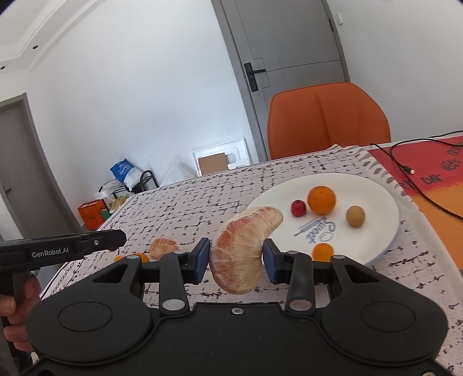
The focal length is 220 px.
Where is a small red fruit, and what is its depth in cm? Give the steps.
Position in the image: (298, 207)
Opposite edges: (298, 199), (298, 217)
Apparent size = 217 - 199 = 18 px
Actual size ≈ 2.5 cm
Distance from the camera = focal length × actual size / apparent size = 220 × 2.5 / 18 = 30.6 cm
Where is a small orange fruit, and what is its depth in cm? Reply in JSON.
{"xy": [323, 252], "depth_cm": 20.5}
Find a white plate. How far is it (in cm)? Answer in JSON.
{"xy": [385, 220], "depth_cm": 20.7}
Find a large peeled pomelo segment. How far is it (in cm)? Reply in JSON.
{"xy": [242, 249], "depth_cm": 11.7}
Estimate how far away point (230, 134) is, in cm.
169.8
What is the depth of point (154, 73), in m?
1.516
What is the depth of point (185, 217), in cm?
40.0
